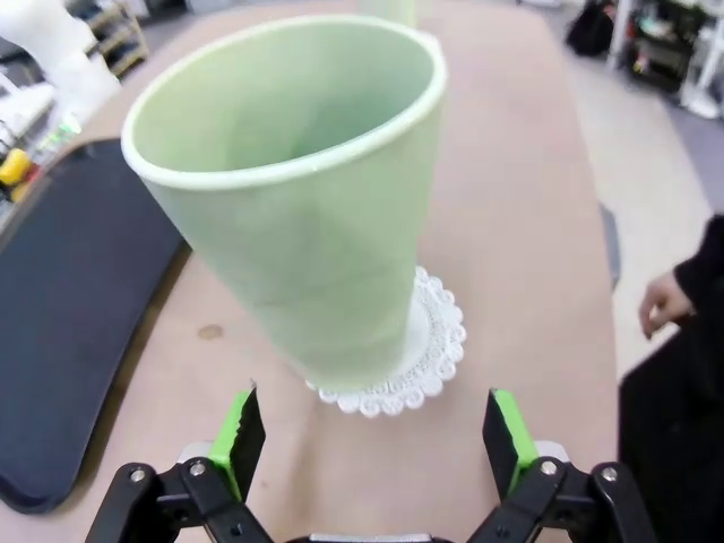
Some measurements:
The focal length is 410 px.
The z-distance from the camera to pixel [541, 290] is 23 cm.
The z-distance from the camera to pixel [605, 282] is 23 cm.
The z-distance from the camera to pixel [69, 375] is 23 cm.
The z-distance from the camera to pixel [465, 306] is 23 cm.
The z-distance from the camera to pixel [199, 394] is 22 cm.
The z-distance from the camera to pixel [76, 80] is 52 cm.
